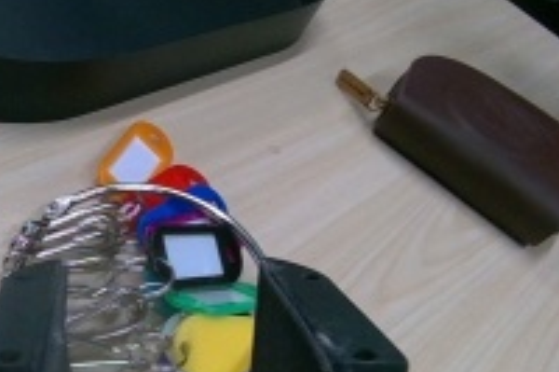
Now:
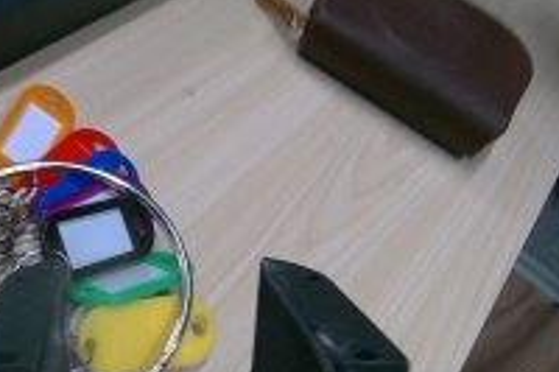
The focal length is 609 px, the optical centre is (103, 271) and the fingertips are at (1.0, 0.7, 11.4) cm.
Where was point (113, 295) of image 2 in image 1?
[208, 306]
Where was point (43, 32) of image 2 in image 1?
[152, 78]
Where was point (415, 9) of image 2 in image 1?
[486, 105]
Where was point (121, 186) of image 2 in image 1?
[215, 214]
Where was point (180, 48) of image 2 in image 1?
[268, 112]
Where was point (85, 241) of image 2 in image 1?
[184, 257]
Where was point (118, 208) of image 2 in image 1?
[214, 234]
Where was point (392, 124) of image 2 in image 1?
[460, 206]
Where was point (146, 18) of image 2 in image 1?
[239, 82]
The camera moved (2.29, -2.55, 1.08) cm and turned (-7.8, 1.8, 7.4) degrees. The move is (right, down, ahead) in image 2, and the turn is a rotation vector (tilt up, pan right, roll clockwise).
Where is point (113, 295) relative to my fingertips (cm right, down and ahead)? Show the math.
Match in image 1: (208, 306)
Lens distortion: small
Corrected for the turn = (208, 306) rotated by (7.8, -1.8, -7.4) degrees = (187, 211)
Parallax in y = 211 - 295 = -84 px
Pixels from centre = 211 - 271 = -60 px
Depth = (focal length × move down - pixels from centre × move ahead) / parallax = (609 × (-2.55) - (-60) × 1.08) / (-84) = (-1552.95 - (-64.8)) / (-84) = -1488.15 / (-84) = 17.7 cm
Right of the camera = (x - centre x) × depth / focal length = (113 - 103) × 17.7 / 609 = 0.3 cm
Down from the camera = (y - centre y) × depth / focal length = (295 - 271) × 17.7 / 609 = 0.7 cm
From the fingertips = (right, down, depth) - fingertips = (0.3, 0.7, 17.7) - (1.0, 0.7, 11.4) = (-0.7, 0.0, 6.3) cm
Between the fingers? no
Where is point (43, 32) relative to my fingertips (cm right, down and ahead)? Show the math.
Match in image 1: (152, 78)
Lens distortion: small
Corrected for the turn = (152, 78) rotated by (7.8, -1.8, -7.4) degrees = (103, -21)
Parallax in x = 103 - 43 = 60 px
Pixels from centre = 103 - 103 = 0 px
Depth = (focal length × move right - pixels from centre × move ahead) / parallax = (609 × 2.29 - 0 × 1.08) / 60 = (1394.61 - 0) / 60 = 1394.61 / 60 = 23.2 cm
Right of the camera = (x - centre x) × depth / focal length = (43 - 103) × 23.2 / 609 = -2.3 cm
Down from the camera = (y - centre y) × depth / focal length = (32 - 271) × 23.2 / 609 = -9.1 cm
From the fingertips = (right, down, depth) - fingertips = (-2.3, -9.1, 23.2) - (1.0, 0.7, 11.4) = (-3.3, -9.8, 11.8) cm
Between the fingers? no
